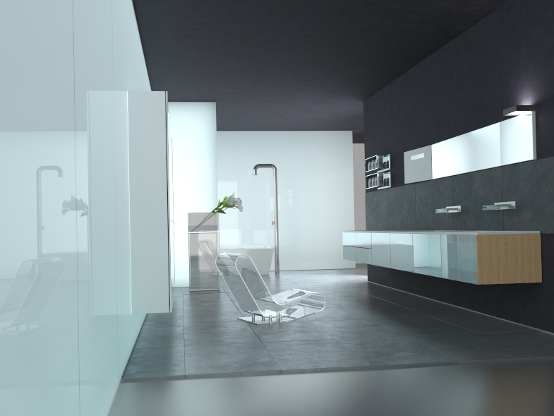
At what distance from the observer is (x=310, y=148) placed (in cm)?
1704

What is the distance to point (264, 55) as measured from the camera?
9511mm

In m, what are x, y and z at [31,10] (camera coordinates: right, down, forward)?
(-0.85, -0.69, 2.16)

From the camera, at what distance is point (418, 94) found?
10.3m

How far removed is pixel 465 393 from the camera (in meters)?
4.47

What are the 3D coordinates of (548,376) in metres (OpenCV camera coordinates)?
(2.11, 1.31, 4.91)

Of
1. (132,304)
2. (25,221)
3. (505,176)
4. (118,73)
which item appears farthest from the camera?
(505,176)

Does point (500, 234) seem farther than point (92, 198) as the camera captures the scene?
Yes

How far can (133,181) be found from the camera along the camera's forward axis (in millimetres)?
6185

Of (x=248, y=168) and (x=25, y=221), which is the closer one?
(x=25, y=221)

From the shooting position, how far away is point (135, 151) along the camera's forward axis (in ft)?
20.3

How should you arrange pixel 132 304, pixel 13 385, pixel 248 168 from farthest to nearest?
pixel 248 168
pixel 132 304
pixel 13 385

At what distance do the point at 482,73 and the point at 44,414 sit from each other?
729 cm

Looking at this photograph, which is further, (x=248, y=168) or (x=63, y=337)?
(x=248, y=168)

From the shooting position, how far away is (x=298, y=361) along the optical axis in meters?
5.48

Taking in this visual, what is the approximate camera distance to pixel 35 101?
2197 millimetres

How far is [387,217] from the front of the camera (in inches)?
467

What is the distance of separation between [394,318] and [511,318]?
4.48 feet

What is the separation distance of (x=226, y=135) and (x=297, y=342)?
10.9 meters

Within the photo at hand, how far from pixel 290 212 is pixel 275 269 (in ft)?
5.65

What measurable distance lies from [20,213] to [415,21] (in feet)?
23.4

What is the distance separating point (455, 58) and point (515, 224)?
2.79 m

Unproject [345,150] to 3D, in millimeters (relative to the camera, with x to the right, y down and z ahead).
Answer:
(1867, -1580, 17186)
